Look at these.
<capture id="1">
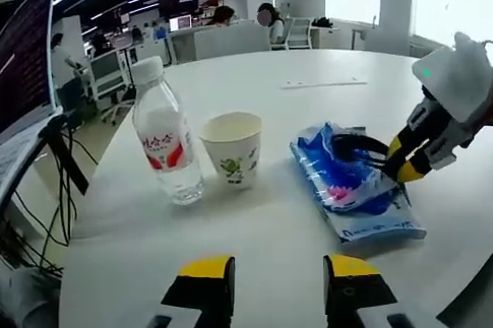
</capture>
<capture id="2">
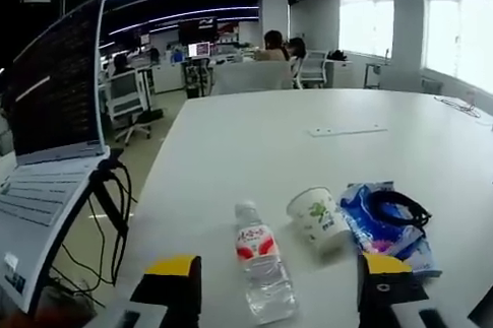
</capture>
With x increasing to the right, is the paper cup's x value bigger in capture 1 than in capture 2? no
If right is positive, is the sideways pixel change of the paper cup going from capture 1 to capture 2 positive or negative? positive
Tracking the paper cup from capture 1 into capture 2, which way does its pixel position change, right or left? right
